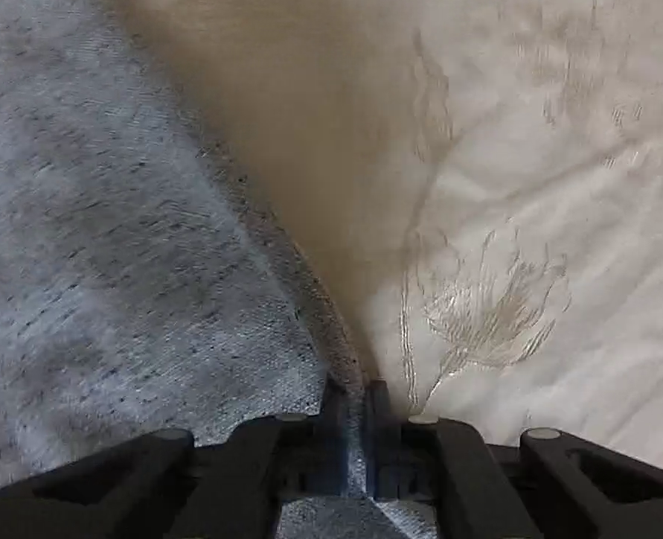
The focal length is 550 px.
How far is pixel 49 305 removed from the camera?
15.7 cm

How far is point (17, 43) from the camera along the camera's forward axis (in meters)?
0.177

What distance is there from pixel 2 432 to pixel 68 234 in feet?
0.218

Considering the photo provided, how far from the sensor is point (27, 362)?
0.152 meters

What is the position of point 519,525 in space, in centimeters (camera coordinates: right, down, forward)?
(2.3, 3.2, 6.2)

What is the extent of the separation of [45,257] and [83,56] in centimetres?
7.2

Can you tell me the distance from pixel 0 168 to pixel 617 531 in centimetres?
20.3

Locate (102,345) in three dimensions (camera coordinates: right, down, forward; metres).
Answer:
(-0.067, 0.022, 0.150)

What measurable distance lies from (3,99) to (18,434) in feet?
0.396

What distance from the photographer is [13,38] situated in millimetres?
178

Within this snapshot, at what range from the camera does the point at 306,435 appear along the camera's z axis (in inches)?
3.94

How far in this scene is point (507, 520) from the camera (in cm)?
6.3

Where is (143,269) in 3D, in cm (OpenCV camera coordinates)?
(-5.6, 0.0, 15.7)

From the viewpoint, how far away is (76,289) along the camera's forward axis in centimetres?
15.7

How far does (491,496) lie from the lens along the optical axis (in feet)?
0.226

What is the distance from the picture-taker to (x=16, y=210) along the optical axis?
16.6 centimetres

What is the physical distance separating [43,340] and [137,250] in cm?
4.1

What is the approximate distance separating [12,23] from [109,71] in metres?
0.062
